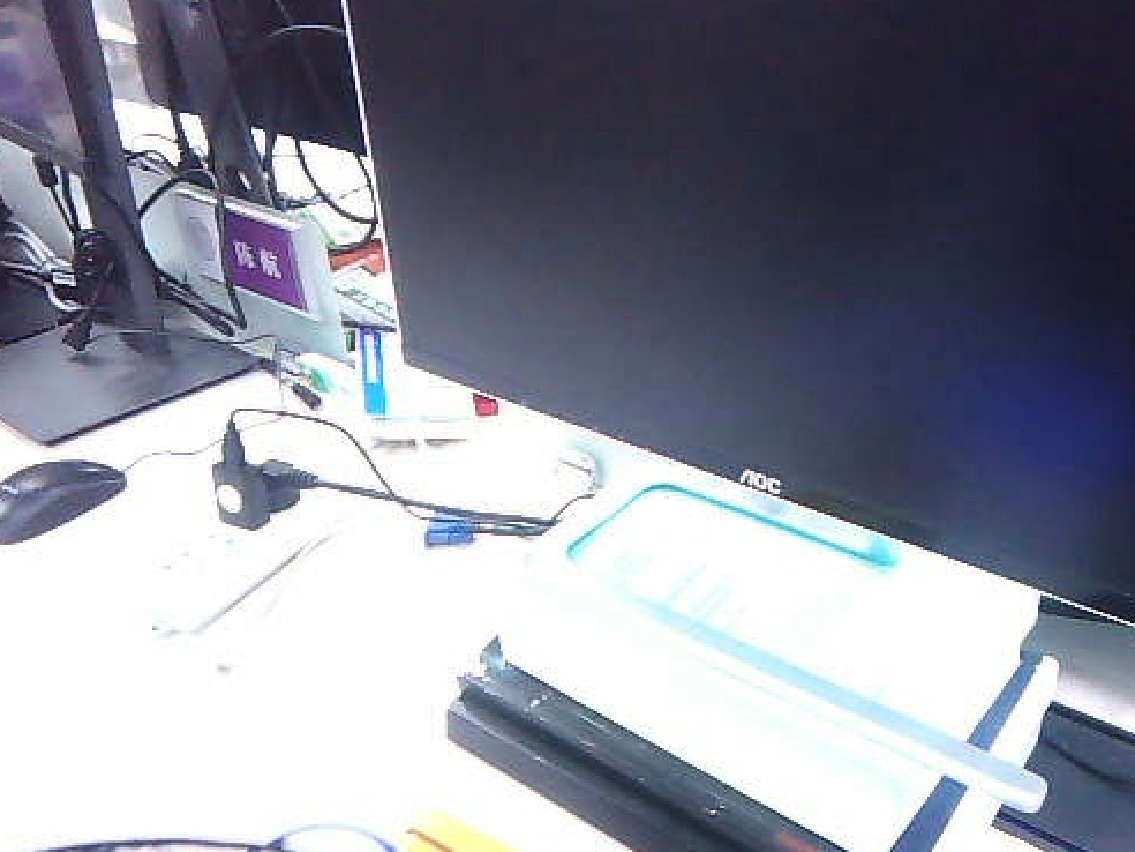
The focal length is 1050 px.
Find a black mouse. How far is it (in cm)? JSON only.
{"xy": [40, 495], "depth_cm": 83.3}
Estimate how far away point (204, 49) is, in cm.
104.1
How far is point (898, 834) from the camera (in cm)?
52.2
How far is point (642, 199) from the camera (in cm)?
50.0
